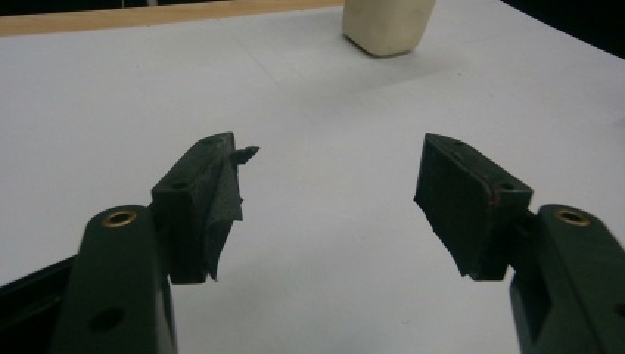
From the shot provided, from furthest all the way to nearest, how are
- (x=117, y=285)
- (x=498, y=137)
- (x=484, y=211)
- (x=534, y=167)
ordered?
(x=498, y=137) > (x=534, y=167) > (x=484, y=211) > (x=117, y=285)

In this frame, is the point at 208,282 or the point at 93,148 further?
the point at 93,148

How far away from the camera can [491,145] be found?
0.294 metres

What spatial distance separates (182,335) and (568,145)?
0.367m

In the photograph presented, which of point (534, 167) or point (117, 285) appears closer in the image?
point (117, 285)

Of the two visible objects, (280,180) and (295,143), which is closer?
(280,180)

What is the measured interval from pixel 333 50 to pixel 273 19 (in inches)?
3.87

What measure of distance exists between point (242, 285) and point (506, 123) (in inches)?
11.80

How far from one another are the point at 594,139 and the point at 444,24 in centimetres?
26.5

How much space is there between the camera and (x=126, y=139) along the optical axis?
23.5 cm

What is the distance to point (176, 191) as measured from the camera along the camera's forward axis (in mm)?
75

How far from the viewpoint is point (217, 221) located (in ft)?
0.288

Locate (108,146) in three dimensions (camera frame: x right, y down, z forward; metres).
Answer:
(-0.147, -0.022, 0.228)

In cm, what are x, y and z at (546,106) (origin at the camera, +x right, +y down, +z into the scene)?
(26.3, -7.9, 35.7)

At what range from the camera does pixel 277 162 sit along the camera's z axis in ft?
0.789

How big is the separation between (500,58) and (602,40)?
343 mm

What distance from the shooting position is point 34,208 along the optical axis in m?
0.188

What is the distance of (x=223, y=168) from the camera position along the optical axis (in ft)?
0.322

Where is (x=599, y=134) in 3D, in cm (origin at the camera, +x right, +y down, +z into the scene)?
(30.0, -4.5, 33.3)

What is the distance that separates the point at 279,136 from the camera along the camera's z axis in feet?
0.857

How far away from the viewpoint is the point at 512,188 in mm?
77

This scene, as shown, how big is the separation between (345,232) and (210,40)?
27.1 cm

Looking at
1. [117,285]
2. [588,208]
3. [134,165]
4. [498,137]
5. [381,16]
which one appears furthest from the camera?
[381,16]
